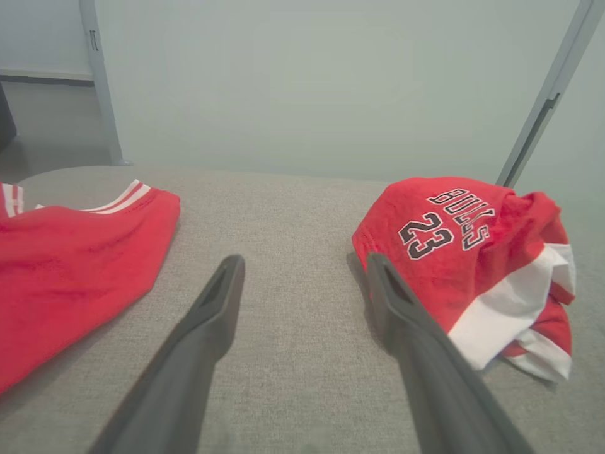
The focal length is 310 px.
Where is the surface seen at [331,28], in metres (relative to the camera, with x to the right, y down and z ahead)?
(0.054, -0.371, 0.569)

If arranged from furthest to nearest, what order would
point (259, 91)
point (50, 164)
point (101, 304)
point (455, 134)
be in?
point (50, 164)
point (455, 134)
point (259, 91)
point (101, 304)

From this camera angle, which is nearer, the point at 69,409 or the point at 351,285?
the point at 69,409

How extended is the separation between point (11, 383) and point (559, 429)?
32.0 centimetres

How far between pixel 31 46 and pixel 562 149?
292.1cm

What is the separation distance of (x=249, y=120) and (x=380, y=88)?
285 millimetres

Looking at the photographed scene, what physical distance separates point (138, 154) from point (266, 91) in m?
0.32

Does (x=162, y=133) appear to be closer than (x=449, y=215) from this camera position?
No

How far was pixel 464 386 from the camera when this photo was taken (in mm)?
62

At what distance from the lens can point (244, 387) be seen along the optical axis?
191 mm

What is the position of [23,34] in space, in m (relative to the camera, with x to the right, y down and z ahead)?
(-1.855, -1.277, 1.962)

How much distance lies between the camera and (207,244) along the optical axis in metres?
0.29

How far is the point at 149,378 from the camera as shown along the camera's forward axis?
64 millimetres

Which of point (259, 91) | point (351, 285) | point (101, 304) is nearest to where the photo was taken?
point (101, 304)

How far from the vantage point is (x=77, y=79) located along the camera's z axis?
7.075 feet

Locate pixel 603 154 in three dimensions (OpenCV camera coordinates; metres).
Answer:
(0.802, -0.194, 0.783)

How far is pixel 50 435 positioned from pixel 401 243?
237 mm

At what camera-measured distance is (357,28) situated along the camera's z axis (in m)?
0.57

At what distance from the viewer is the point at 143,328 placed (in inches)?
8.45

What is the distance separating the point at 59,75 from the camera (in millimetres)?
2120

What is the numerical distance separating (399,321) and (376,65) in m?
0.65

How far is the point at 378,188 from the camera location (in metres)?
0.44

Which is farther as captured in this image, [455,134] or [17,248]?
[455,134]
